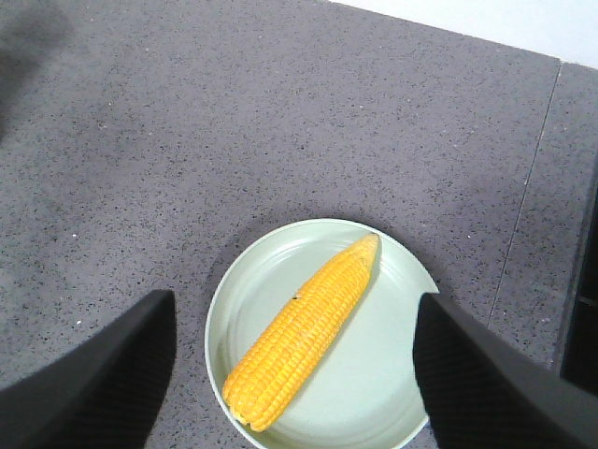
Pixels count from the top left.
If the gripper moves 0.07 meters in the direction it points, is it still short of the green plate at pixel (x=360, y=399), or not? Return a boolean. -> True
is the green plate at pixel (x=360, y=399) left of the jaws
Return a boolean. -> False
